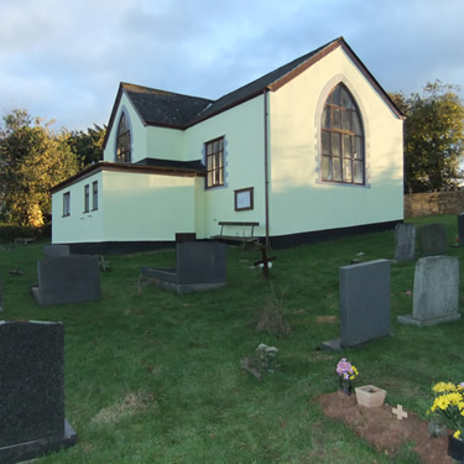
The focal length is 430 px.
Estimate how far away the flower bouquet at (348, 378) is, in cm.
412.5
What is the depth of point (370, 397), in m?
3.879
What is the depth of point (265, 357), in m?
4.996
